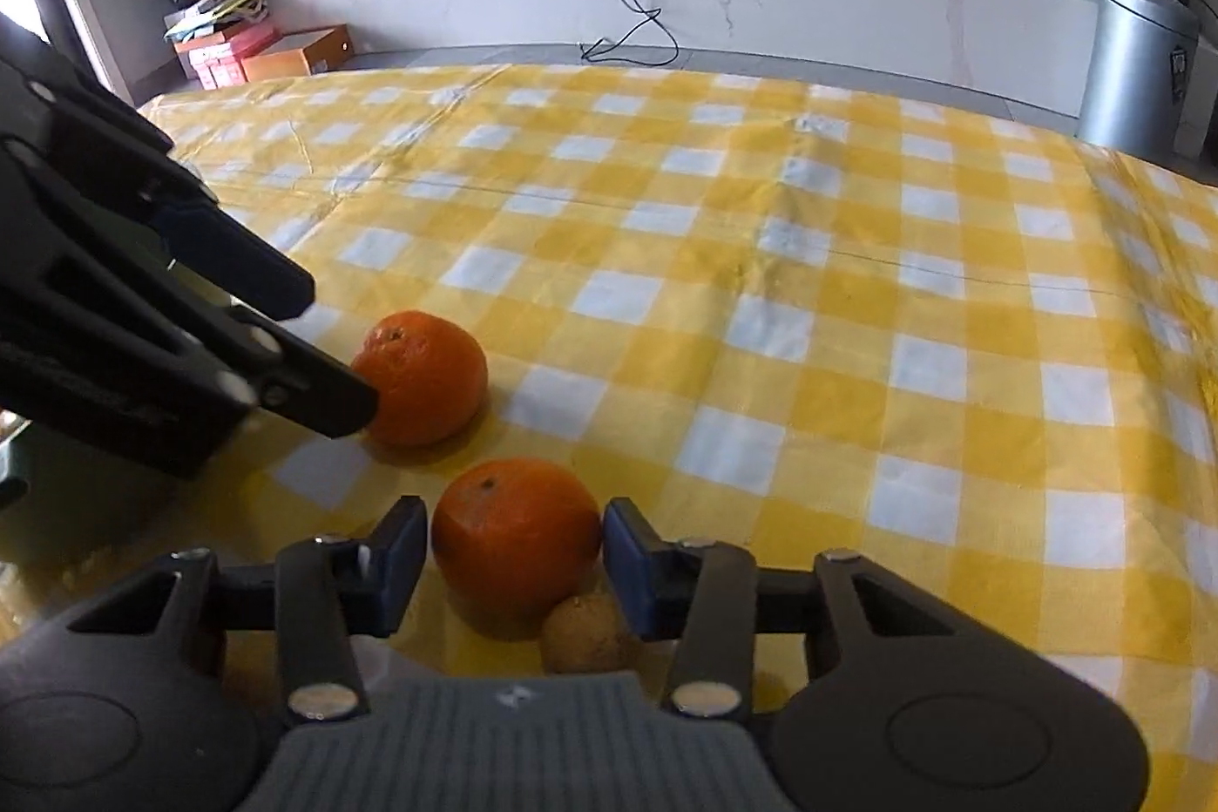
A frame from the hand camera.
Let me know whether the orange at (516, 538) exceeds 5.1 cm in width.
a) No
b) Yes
a
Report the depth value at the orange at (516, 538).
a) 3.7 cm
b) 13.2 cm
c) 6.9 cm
b
